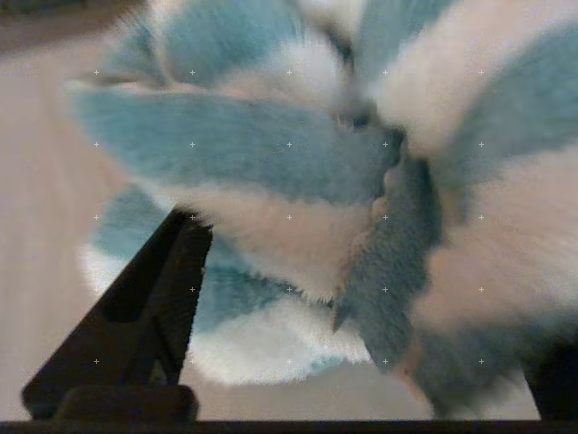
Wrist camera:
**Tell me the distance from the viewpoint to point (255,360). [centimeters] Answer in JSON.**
{"estimate_cm": 15.0}

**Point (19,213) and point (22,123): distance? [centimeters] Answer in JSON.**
{"estimate_cm": 7.9}

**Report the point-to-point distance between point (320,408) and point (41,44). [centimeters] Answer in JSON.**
{"estimate_cm": 34.5}

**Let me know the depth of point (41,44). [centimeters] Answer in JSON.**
{"estimate_cm": 32.3}

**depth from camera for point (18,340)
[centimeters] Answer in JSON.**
{"estimate_cm": 19.8}

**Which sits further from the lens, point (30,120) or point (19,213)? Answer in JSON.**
{"estimate": "point (30,120)"}

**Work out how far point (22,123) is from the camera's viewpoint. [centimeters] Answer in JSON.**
{"estimate_cm": 27.8}

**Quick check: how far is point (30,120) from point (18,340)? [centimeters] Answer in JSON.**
{"estimate_cm": 15.9}

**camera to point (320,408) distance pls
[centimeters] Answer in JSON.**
{"estimate_cm": 16.9}

